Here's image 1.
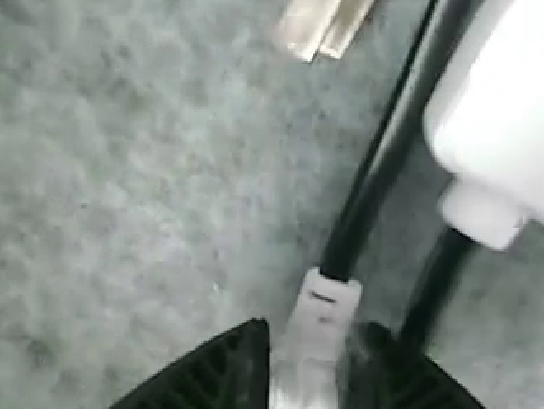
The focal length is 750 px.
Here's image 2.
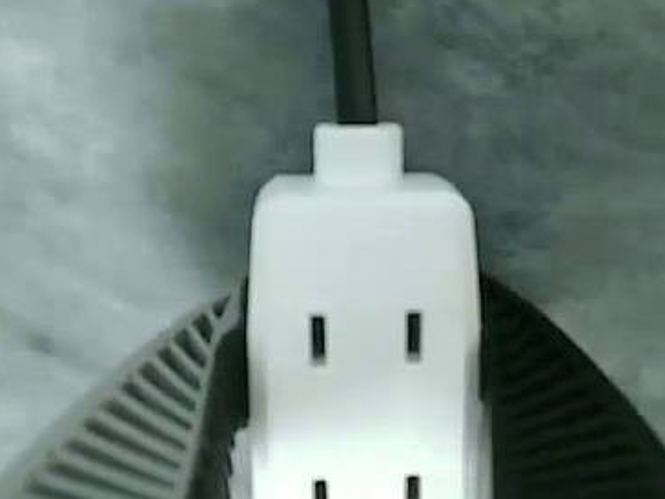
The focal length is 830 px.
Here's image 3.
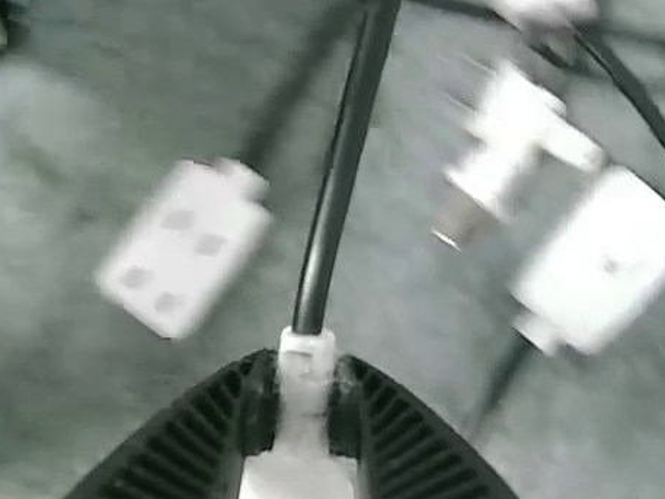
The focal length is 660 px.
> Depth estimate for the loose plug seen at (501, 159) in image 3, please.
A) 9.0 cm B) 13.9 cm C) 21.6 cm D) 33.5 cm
C)
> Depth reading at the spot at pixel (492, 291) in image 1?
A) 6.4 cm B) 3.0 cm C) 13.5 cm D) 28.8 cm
C)
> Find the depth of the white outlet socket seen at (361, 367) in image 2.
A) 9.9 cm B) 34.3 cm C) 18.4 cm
A)
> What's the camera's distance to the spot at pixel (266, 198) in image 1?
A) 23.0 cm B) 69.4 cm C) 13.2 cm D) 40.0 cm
C)
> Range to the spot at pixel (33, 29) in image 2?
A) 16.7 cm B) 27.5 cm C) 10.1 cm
C)
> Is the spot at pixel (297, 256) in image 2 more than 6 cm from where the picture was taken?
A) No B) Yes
B)
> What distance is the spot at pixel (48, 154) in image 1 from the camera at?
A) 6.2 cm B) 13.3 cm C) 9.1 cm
B)
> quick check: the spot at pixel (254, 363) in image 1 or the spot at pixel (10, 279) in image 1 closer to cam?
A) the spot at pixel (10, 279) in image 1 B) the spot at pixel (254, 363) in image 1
B)
